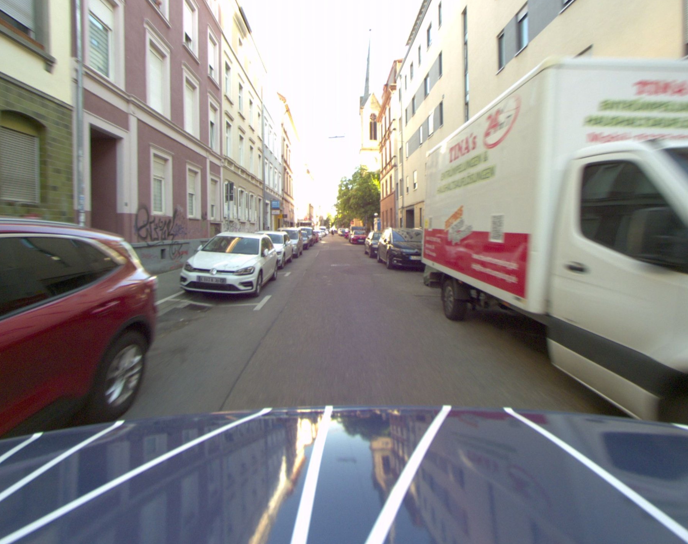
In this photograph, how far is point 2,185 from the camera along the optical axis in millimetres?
5855

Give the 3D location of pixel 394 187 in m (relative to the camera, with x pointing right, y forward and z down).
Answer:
(4.96, 34.22, -8.41)

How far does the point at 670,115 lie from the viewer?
9.97ft

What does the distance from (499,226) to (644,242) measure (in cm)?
173

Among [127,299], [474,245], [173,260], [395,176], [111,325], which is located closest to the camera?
[111,325]

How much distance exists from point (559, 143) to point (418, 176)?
906 inches

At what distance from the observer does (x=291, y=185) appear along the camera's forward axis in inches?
1796

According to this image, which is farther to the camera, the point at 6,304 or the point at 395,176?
the point at 395,176

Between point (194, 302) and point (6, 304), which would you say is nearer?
point (6, 304)

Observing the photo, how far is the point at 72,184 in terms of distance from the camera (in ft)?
23.5

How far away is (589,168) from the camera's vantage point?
302cm

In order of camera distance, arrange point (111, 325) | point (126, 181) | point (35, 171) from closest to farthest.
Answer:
1. point (111, 325)
2. point (35, 171)
3. point (126, 181)

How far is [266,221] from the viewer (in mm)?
27809

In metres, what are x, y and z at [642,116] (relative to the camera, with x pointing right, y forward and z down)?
(2.62, 3.04, -1.37)

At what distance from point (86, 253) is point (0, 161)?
524 cm

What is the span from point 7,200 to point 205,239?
358 inches

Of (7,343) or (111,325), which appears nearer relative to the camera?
(7,343)

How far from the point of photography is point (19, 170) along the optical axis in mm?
6119

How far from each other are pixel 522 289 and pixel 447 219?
2.64 m

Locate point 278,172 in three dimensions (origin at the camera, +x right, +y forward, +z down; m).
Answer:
(-6.70, 33.86, -9.99)

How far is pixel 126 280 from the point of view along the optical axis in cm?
319

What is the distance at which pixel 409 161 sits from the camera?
90.8ft

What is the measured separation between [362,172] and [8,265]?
2311 inches
